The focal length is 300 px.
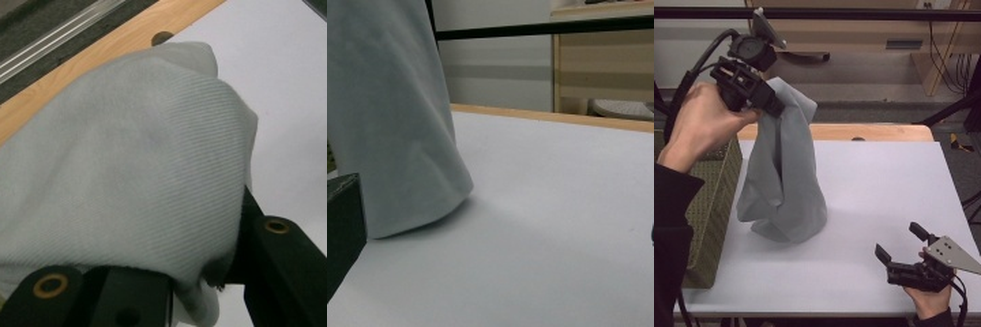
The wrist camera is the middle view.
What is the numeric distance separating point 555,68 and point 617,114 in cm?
60.3

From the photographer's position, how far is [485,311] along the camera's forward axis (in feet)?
0.683

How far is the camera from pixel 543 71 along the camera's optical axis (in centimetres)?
156.0

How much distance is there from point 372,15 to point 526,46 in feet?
4.684

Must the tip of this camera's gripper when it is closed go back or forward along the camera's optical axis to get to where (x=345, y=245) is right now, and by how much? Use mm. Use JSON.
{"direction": "back", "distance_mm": 34}

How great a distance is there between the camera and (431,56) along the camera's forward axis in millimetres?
280

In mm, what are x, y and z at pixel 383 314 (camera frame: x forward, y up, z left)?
(213, -110, 78)

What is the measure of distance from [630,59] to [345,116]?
54.73 inches

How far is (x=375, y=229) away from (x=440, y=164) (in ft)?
0.289

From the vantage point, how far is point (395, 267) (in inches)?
9.90

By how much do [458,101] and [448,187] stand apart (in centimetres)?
170.0

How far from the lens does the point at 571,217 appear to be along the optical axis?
0.287m

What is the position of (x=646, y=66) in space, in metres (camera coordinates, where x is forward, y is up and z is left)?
(1.314, 0.429, -0.685)

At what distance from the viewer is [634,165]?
14.04 inches

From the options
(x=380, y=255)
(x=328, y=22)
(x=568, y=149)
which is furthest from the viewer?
(x=568, y=149)

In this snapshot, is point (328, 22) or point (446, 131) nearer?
point (328, 22)

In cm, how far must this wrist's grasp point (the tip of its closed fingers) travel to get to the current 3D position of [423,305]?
15.3

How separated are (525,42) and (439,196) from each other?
4.718 feet

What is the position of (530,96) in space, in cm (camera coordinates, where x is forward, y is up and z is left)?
(165.4, 37.5, -22.3)

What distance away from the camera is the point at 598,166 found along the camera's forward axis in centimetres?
36.3

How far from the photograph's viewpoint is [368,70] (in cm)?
24.5

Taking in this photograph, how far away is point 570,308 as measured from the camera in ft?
0.669

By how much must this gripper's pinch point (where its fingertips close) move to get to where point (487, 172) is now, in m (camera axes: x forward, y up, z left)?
(0.268, -0.005, 0.010)

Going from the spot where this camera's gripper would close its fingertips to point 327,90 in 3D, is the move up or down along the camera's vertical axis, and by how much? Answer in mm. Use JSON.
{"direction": "up", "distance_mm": 68}

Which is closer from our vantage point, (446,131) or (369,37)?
(369,37)

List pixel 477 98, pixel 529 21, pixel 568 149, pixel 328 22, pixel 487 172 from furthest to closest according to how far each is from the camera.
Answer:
pixel 477 98 → pixel 529 21 → pixel 568 149 → pixel 487 172 → pixel 328 22

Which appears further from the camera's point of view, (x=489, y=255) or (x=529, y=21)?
(x=529, y=21)
